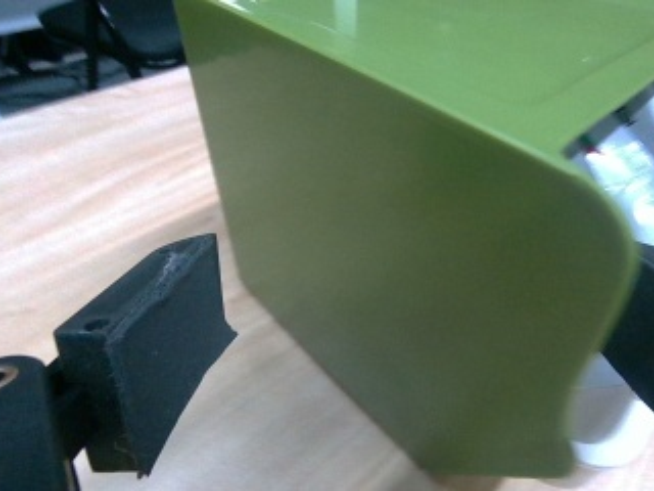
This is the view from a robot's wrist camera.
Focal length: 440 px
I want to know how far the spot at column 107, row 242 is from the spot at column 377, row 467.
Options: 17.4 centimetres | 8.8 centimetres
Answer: 17.4 centimetres
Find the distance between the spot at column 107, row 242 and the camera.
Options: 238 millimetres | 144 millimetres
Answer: 238 millimetres
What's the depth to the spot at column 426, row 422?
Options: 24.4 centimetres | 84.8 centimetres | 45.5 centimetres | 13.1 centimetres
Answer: 13.1 centimetres
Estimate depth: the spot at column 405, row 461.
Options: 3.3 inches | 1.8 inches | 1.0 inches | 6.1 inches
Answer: 6.1 inches
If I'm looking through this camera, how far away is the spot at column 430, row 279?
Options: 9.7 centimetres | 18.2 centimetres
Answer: 9.7 centimetres
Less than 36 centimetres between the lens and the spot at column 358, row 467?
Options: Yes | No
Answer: Yes
